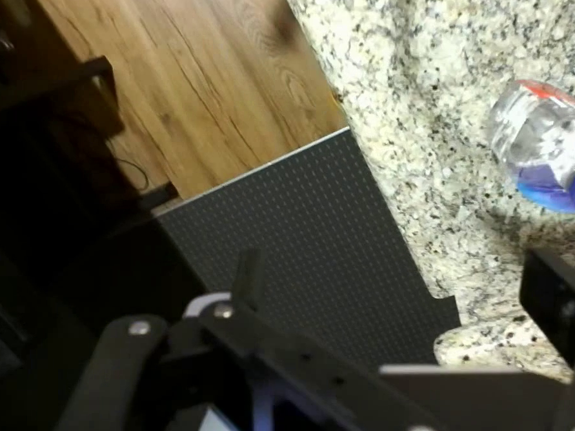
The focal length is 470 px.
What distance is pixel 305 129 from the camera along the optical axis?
4.412ft

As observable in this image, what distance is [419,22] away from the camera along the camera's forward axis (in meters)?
0.395

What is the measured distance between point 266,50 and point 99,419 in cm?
127.3

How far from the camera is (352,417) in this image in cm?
7.3

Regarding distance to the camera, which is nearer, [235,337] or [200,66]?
[235,337]

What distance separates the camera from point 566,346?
0.130 metres

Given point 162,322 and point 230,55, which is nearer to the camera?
point 162,322

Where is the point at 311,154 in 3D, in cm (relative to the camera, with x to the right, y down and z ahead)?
(6.9, -17.6, 136.2)

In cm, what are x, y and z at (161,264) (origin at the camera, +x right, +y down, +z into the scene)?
(-43.1, 16.8, 164.6)

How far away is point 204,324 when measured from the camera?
0.111m

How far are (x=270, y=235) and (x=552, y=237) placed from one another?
1.104 m

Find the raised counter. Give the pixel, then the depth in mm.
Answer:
[492, 345], 395 mm

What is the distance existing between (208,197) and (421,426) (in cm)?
146.0

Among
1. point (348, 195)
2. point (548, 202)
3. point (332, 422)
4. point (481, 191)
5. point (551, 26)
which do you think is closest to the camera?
point (332, 422)

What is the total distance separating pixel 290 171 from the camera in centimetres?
139.9

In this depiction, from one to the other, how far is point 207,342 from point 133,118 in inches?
56.43

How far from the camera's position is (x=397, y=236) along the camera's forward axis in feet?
4.681

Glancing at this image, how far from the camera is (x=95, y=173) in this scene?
1.552m
